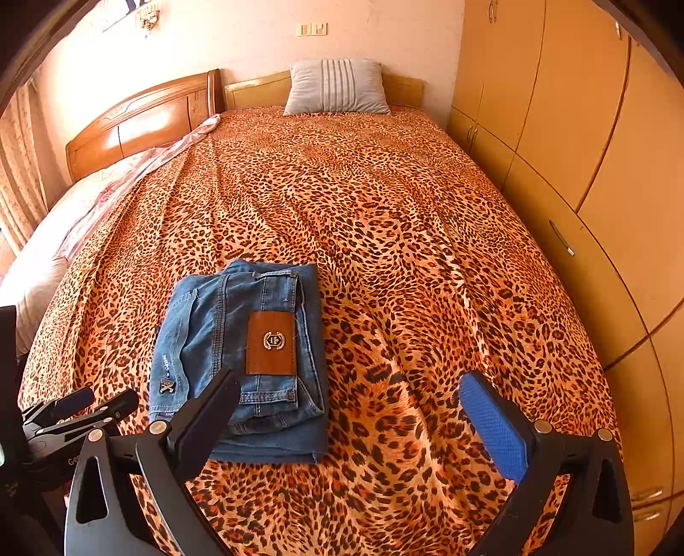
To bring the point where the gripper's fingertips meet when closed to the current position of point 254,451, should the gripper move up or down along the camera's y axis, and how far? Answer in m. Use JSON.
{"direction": "down", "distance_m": 0.115}

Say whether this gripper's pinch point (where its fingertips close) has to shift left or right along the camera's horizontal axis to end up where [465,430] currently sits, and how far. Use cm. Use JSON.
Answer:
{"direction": "right", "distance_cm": 12.9}

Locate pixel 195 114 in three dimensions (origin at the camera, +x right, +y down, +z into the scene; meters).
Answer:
(-0.948, -1.104, 1.146)

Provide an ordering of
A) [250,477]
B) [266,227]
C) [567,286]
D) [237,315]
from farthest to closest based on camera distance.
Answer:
1. [567,286]
2. [266,227]
3. [237,315]
4. [250,477]

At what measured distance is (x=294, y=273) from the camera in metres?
0.303

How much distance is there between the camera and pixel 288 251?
1.329 ft

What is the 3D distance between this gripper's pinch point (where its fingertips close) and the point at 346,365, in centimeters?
16.9

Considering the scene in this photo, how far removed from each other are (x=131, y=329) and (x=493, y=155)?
1341 millimetres

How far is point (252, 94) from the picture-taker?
114.7cm

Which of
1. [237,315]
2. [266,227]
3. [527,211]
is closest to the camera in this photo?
[237,315]

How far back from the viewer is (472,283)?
0.377 m

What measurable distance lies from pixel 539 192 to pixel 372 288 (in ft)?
2.515

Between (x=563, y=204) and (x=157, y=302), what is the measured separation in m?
1.023

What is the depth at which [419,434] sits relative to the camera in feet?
0.781

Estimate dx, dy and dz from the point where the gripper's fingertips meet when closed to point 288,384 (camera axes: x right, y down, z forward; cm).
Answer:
(-5.6, 4.8, 9.9)

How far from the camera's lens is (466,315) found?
340mm

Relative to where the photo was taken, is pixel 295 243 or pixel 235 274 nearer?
pixel 235 274

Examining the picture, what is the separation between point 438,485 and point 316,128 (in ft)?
3.364

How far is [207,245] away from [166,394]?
0.286 meters

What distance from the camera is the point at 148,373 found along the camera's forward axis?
259 millimetres

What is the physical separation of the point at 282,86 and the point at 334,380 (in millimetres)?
1550

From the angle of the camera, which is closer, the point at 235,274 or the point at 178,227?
the point at 235,274

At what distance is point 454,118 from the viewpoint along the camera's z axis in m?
1.240

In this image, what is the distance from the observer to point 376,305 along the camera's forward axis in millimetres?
352

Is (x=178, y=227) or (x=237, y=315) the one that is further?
(x=178, y=227)

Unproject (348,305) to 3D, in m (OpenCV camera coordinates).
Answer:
(0.000, 0.017, 0.347)

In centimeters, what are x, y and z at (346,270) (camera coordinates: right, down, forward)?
(-0.3, -3.4, 39.1)
